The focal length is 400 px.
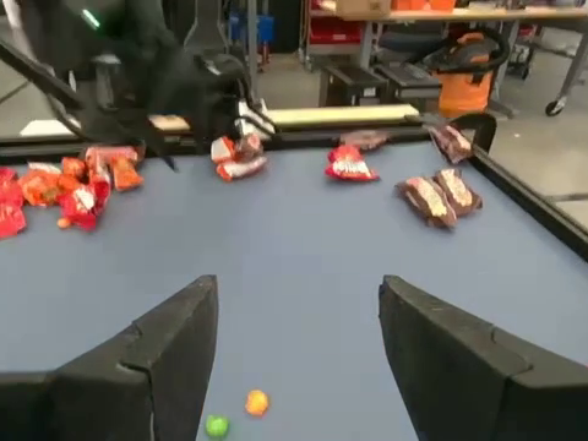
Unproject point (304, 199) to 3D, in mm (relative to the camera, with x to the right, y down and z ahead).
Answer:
(12, -27, 505)

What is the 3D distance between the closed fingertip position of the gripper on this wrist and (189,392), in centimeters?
4.3

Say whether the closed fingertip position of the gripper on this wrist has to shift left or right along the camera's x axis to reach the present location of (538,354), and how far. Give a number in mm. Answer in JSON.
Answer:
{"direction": "right", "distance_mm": 38}

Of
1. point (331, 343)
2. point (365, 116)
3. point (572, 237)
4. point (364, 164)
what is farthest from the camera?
point (365, 116)

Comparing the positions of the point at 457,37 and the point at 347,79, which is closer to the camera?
the point at 347,79

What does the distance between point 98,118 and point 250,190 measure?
21.2 centimetres

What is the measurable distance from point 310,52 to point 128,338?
3884 mm

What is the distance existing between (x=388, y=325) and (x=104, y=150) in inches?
22.05

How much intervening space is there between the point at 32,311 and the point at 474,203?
478 millimetres

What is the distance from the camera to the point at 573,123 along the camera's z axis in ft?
10.387

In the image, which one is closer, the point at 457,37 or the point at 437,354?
the point at 437,354

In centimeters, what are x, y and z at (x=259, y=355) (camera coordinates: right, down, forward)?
(-2.8, 10.6, 30.8)

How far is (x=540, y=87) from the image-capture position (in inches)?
152.10

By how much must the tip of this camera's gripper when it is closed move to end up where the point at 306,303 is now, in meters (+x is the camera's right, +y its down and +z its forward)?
(0.008, 0.055, 0.248)

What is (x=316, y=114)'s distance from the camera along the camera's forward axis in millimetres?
752

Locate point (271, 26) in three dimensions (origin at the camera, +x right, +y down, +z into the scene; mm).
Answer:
(-230, -1914, 3889)

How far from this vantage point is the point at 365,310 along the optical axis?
0.354 m

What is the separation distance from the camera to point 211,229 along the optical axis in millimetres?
443

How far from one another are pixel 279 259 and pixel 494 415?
34.5 cm

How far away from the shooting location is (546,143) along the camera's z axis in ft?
9.286

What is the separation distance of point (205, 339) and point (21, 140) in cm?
66.4

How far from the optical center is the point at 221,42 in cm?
51.4

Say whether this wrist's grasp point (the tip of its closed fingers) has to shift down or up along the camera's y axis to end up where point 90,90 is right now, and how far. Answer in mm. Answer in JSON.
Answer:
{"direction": "up", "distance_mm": 134}

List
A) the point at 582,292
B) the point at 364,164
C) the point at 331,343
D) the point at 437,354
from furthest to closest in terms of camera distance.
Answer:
the point at 364,164, the point at 582,292, the point at 331,343, the point at 437,354

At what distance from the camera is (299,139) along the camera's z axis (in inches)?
24.47

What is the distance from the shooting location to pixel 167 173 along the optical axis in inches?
21.65
